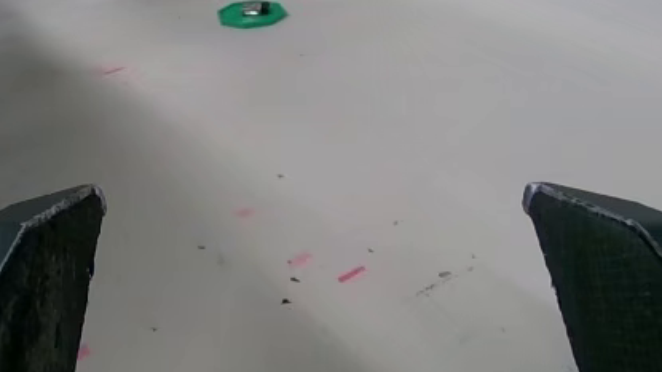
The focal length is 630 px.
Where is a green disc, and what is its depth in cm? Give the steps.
Location: (257, 13)
Endpoints: (219, 14), (286, 14)
Size in the image = 286 - 219 = 67 px
True size: about 4.8 cm
Depth = focal length * true size / size in the image = 630 * 4.8 / 67 = 45.1 cm
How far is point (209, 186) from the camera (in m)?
0.272
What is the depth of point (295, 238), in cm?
23.9
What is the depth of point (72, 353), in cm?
8.4
